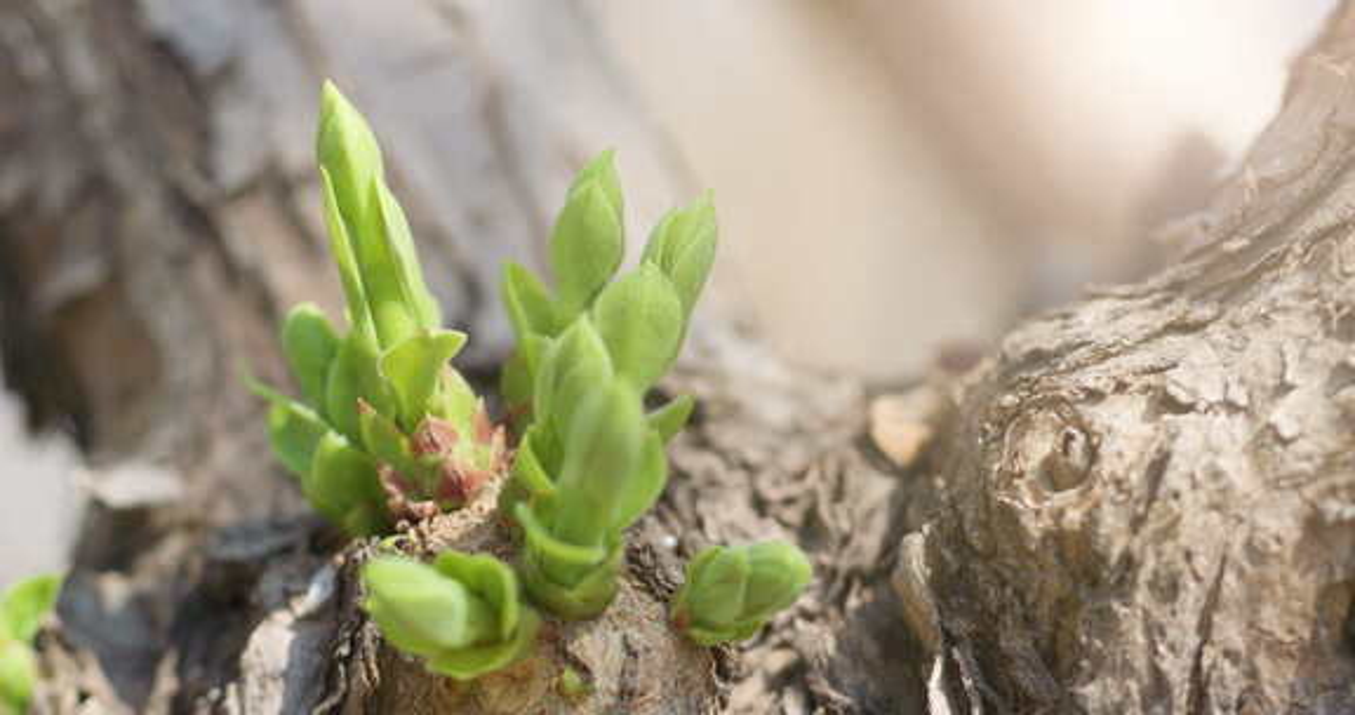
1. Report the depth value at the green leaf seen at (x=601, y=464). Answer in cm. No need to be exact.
12
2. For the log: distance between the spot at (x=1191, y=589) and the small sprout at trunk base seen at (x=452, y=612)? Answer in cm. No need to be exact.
5
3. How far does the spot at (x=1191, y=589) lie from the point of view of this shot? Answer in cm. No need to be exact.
12
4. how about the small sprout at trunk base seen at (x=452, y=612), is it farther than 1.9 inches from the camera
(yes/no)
Yes
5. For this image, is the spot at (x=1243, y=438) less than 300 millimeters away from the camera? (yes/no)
Yes
